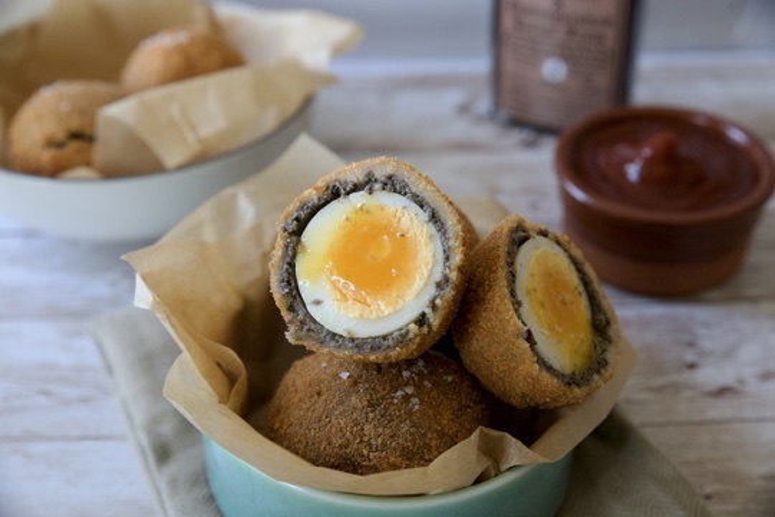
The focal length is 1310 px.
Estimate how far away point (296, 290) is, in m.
0.408
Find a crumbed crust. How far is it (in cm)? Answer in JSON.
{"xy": [373, 412], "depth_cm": 40.9}
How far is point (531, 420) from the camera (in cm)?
43.5
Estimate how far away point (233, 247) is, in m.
0.463
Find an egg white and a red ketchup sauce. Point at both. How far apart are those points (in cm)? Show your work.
Egg white: at (320, 286), depth: about 40.7 cm
Red ketchup sauce: at (665, 165), depth: about 52.0 cm
Offset across the image: about 13.9 cm
Depth offset = 52.0 - 40.7 = 11.3 cm
Distance = sqrt(offset across the image^2 + depth offset^2) = sqrt(13.9^2 + 11.3^2) = 17.9 cm
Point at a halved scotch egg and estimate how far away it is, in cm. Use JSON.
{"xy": [370, 263], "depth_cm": 40.5}
